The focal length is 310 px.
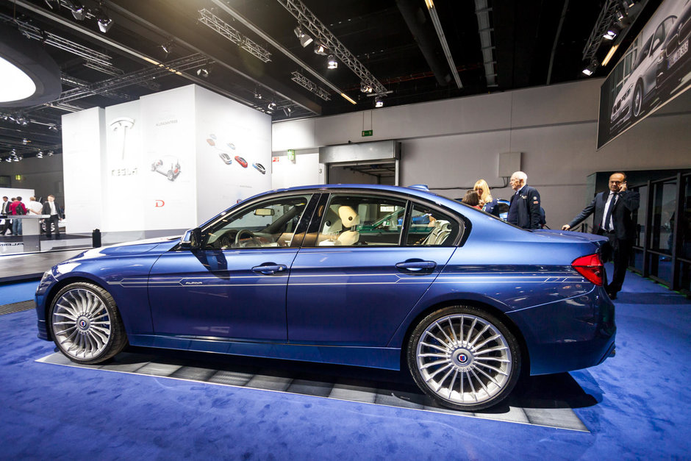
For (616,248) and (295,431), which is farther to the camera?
(616,248)

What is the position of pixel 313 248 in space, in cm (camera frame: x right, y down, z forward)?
(-19, 11, 189)

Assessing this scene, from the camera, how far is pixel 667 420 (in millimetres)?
1671

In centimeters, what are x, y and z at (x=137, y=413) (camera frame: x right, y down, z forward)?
(-113, 100, 170)

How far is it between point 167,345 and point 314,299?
1.11 meters

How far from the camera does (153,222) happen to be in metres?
8.21

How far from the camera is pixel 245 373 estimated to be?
213cm

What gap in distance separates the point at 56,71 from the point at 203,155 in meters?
2.97

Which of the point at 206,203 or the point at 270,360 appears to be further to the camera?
the point at 206,203

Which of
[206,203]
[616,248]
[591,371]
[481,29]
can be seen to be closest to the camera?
[591,371]

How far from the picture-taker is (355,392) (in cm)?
193

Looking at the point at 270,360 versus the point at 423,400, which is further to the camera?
the point at 270,360

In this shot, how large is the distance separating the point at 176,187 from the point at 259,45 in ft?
13.0

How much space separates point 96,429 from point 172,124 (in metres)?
8.01

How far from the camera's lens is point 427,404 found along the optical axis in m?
1.80

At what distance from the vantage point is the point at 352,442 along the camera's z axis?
1.49 metres

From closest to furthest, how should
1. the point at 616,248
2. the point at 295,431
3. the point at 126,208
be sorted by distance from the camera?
the point at 295,431
the point at 616,248
the point at 126,208

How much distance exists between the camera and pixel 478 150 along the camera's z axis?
877 centimetres

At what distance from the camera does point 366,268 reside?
175 cm

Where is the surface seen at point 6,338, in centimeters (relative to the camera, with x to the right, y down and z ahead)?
(-293, 94, 270)

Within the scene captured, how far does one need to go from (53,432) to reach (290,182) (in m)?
10.1

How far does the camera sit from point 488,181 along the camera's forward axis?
28.5ft

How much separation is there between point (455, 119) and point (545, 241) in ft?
26.5
